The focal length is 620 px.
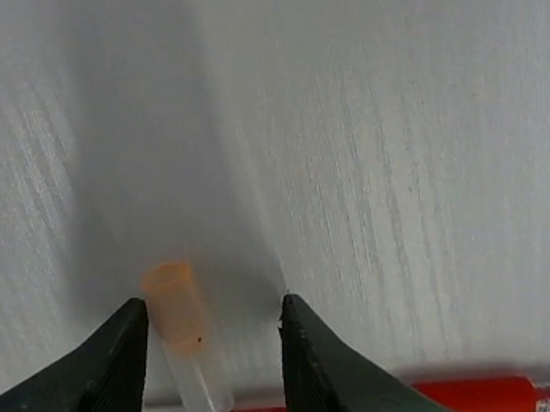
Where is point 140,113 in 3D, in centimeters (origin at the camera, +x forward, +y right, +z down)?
(13.2, -2.9, -2.0)

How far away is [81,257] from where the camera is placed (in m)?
0.141

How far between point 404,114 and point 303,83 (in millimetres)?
24

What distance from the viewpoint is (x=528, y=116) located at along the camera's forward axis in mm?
145

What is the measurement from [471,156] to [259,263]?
0.054 m

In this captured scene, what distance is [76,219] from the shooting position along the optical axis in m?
0.138

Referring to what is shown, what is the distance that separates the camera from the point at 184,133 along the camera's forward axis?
135 mm

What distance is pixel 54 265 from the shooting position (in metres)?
0.141

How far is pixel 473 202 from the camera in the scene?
0.150 meters

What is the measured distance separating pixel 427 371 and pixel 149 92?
0.328 ft

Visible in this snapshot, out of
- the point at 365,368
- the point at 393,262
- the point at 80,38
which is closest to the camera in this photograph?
the point at 365,368

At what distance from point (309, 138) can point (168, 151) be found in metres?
0.031

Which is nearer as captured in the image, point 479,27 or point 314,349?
point 314,349

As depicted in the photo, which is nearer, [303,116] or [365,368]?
[365,368]

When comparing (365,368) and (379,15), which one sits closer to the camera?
(365,368)

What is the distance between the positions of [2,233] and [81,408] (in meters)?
0.071

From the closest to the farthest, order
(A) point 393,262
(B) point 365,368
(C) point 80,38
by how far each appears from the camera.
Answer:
1. (B) point 365,368
2. (C) point 80,38
3. (A) point 393,262

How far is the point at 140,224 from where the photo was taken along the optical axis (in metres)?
0.141

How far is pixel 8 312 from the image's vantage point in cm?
14.3

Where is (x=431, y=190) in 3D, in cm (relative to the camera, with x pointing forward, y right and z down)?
(14.8, 3.6, -0.3)

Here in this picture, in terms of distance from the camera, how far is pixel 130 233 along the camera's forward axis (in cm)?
14.1

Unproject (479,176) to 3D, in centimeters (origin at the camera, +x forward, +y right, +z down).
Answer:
(14.8, 4.7, -0.7)

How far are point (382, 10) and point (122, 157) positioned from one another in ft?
0.207
